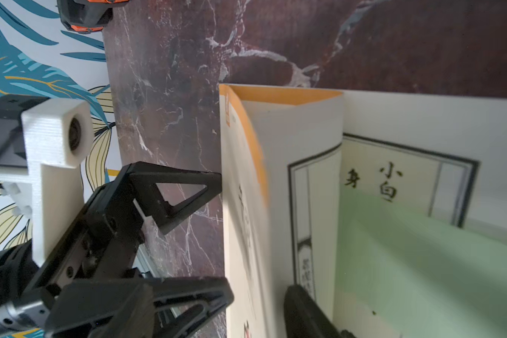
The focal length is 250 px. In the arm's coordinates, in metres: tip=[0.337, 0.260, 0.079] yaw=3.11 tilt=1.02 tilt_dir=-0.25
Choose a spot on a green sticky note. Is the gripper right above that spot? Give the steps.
Green sticky note: at (489, 304)
Going straight down, the gripper lands at: (334, 237)
Offset right in the image ≈ 0.056 m
Offset up in the image ≈ 0.008 m (measured parallel to the ground, though from here the point appears below the landing spot)
Image right, in the arm's axes = (cos(yaw), sin(yaw)) = (cos(3.11), sin(3.11)) = (-1.000, 0.032)
Image up, in the arm's axes = (-sin(yaw), cos(yaw)) = (-0.032, -1.000)
Move = offset right · image right + offset up · image up = 0.056 · (-1.000, 0.032) + 0.008 · (-0.032, -1.000) = (-0.056, -0.006) m
Goal = tip + move = (0.337, 0.260) + (-0.056, -0.006) = (0.281, 0.254) m
Length of the move = √((-0.056)² + (-0.006)²) = 0.056 m
Lined up (within 0.02 m)? 0.056 ≥ 0.02, so no
